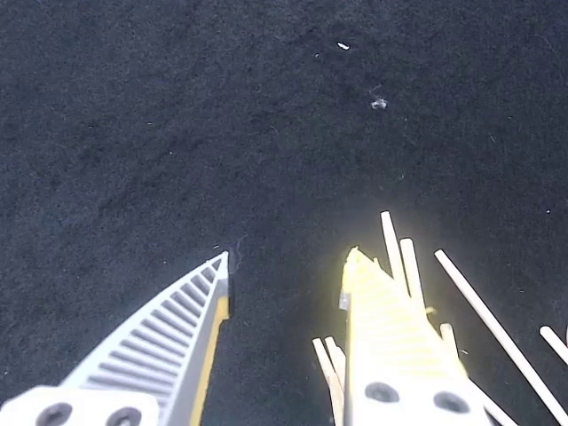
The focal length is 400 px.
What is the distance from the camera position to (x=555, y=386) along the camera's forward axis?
0.671 feet

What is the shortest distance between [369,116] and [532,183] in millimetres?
97

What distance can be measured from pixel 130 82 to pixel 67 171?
0.179 feet

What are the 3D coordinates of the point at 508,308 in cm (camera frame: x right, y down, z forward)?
(12.1, 5.2, 20.9)

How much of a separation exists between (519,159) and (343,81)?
0.352 ft

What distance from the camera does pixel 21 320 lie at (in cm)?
18.6

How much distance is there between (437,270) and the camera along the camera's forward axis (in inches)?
8.24

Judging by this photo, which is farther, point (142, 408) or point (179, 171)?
point (179, 171)

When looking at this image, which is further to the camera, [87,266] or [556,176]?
[556,176]

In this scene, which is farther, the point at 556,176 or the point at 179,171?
the point at 556,176

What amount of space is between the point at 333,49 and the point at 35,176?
167mm

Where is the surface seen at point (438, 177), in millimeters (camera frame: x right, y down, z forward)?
(89, -16, 218)

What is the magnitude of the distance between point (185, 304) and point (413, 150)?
161 mm

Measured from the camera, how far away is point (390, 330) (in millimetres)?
96

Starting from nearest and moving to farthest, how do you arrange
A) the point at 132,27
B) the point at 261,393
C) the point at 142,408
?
the point at 142,408 < the point at 261,393 < the point at 132,27

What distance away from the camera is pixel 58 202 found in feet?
0.64

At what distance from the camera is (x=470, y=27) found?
235 millimetres

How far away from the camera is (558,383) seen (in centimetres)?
20.5

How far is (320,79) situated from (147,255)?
0.13 metres

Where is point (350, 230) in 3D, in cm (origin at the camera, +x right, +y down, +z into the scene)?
(3.9, 1.2, 20.8)

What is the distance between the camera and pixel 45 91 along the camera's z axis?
0.20 metres

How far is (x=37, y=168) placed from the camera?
19.7 centimetres

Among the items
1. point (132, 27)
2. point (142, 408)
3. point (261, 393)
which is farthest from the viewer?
point (132, 27)
